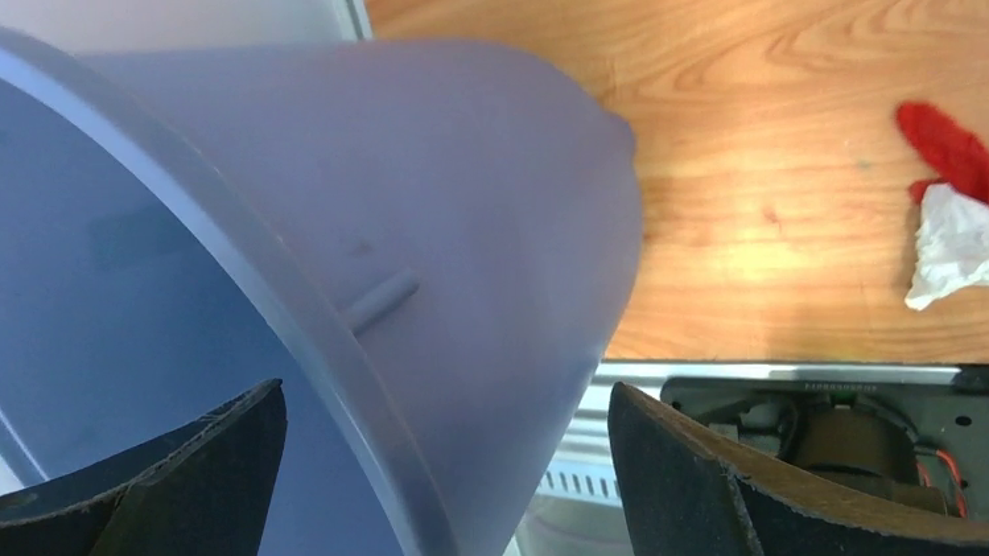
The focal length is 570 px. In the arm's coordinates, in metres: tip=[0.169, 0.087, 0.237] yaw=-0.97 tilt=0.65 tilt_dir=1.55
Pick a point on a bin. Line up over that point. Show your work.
Bin: at (279, 198)
Going straight down, the gripper lands at: (664, 179)
Error right in the image ~ -0.022 m
Error up in the image ~ 0.055 m, after correcting for the viewing angle (in raw pixels, the point is below the landing spot)
Image right, in the arm's axes = (cos(yaw), sin(yaw)) = (cos(-0.97), sin(-0.97)) = (0.565, -0.825)
Image up, in the arm's axes = (-sin(yaw), cos(yaw)) = (0.825, 0.565)
Move = error right * image right + error up * image up = -0.022 * (0.565, -0.825) + 0.055 * (0.825, 0.565) = (0.033, 0.049) m
Target = tip + move = (0.169, 0.087) + (0.033, 0.049) = (0.202, 0.136) m
Length of the move = sqrt(0.033**2 + 0.049**2) = 0.059 m
Lined up before moving (within 0.02 m)? 0.059 >= 0.02, so no
